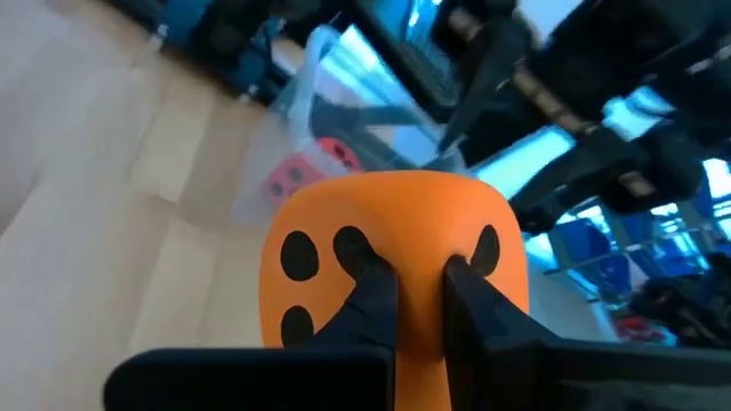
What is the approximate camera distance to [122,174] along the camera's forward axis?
1.053 feet

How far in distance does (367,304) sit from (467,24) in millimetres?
249

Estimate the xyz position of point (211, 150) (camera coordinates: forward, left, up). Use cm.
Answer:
(40.4, 17.3, 6.6)

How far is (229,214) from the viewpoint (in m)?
0.384

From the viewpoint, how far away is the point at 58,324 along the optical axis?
24.6 cm

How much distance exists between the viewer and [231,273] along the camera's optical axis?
357 mm

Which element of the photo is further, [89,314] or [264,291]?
[89,314]

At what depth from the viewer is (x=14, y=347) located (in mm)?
226

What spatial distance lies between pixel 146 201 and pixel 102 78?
0.131 meters

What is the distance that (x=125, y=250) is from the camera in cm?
29.6

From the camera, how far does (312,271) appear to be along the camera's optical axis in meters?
0.119

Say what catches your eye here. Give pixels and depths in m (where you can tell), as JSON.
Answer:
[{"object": "red die", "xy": [331, 153]}, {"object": "orange die", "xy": [420, 228], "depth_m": 0.098}]

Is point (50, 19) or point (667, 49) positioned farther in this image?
point (50, 19)

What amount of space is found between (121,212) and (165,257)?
50 mm

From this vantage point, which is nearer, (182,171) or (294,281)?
(294,281)

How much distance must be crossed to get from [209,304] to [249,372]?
0.326 meters

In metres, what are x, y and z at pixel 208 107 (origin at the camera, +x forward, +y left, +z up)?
(0.428, 0.187, 0.119)

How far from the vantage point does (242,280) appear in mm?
363
